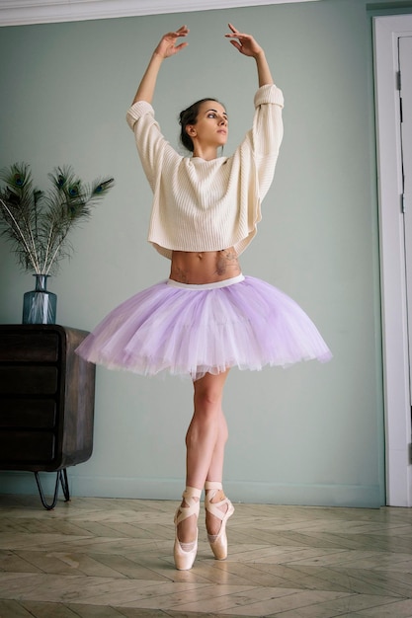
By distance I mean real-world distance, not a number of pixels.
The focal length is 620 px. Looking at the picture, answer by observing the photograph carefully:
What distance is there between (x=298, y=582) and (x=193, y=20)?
3.03 metres

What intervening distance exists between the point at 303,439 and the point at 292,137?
5.24ft

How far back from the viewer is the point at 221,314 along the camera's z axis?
178 cm

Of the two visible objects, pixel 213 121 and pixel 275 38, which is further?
pixel 275 38

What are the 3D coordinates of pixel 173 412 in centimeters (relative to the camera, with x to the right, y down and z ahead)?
(-17, 54, 322)

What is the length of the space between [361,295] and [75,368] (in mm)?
1484

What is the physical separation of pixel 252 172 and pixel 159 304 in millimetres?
513

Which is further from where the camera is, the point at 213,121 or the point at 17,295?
the point at 17,295

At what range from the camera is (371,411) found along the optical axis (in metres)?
3.07

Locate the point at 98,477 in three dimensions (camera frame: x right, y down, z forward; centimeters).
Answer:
(-56, 88, 321)

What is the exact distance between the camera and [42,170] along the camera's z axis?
350cm

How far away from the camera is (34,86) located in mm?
3590

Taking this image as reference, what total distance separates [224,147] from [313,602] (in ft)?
8.04

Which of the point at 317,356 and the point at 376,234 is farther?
the point at 376,234

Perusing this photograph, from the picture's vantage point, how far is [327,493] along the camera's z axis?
3.02m

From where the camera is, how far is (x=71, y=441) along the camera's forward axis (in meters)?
2.90

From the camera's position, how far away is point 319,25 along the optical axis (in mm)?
3361

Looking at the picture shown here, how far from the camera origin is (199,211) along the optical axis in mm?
1910

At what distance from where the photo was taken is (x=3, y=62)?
3.63m

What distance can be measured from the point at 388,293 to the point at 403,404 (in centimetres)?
56

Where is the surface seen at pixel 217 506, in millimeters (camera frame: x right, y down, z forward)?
(36, 597, 1853)

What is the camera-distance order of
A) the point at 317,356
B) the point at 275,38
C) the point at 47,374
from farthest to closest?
1. the point at 275,38
2. the point at 47,374
3. the point at 317,356

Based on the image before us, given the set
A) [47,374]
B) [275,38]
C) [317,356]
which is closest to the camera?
[317,356]
